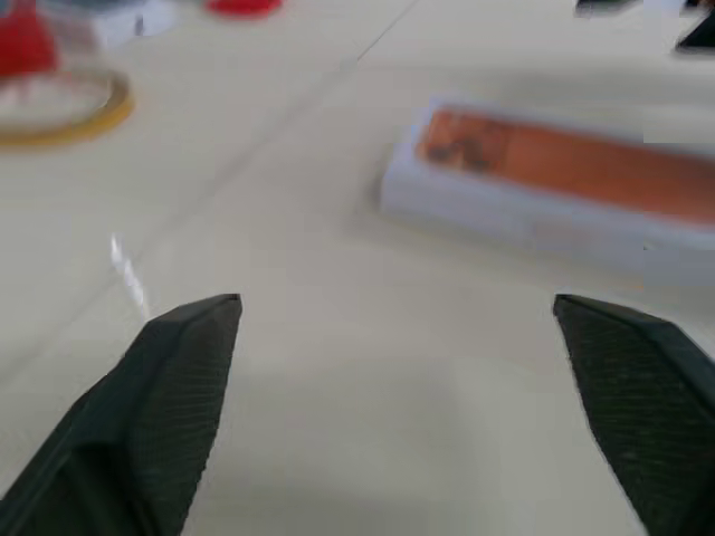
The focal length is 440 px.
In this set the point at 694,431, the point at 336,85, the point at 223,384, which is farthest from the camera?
the point at 336,85

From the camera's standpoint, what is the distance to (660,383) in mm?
67

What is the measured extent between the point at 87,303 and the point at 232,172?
4.72 inches

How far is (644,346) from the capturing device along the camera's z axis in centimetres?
7.1

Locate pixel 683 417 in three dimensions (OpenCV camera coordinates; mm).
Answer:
(46, 21, 62)

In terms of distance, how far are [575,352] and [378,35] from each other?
1.592 feet

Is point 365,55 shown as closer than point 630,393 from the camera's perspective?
No

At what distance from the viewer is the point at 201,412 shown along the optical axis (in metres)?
0.08

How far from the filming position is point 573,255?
0.22m

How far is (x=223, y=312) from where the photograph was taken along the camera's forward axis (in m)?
0.09

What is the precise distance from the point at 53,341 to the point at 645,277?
0.892ft

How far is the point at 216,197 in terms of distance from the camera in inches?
10.23

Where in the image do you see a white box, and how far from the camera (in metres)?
(525, 229), 0.222 metres

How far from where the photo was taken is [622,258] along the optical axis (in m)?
0.21

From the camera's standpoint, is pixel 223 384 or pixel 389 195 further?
pixel 389 195

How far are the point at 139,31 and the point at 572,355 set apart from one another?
519 mm

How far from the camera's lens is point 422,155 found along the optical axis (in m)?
0.25

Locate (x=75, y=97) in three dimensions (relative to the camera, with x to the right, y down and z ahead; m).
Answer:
(-0.222, -0.136, 0.341)
